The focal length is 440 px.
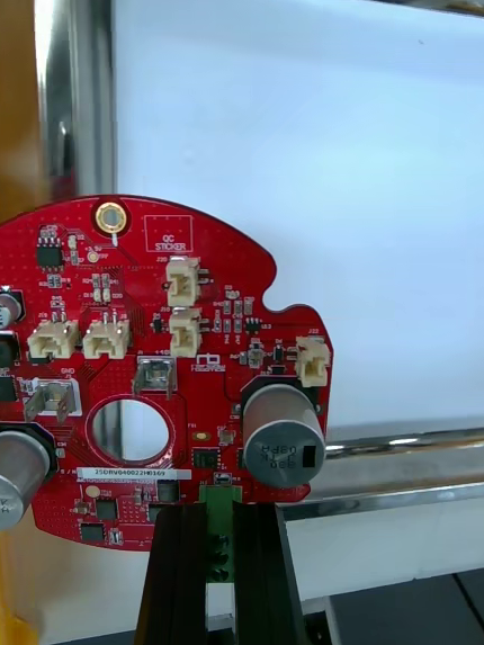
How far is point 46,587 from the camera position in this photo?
0.795 feet

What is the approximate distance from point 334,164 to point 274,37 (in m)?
0.057

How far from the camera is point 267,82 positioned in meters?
0.174

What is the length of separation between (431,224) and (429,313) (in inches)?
1.88

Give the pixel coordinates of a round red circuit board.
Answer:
[132,342]

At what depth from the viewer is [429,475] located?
0.252 m

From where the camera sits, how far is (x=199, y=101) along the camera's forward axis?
0.558 ft

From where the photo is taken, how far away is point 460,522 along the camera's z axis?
31.7 centimetres

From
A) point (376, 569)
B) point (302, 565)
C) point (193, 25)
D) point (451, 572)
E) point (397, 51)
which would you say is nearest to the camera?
point (193, 25)

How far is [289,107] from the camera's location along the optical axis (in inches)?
7.09

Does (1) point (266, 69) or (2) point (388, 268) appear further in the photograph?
(2) point (388, 268)

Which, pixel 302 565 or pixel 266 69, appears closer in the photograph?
pixel 266 69

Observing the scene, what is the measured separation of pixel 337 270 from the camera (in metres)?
0.214

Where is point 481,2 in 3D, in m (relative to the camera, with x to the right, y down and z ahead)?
(0.097, -0.130, 0.179)

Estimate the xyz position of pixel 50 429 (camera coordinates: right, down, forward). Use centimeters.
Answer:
(-4.3, 2.4, 9.7)

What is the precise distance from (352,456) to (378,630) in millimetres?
472

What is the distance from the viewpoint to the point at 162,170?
17.6 centimetres

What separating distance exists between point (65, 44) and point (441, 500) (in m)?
0.275
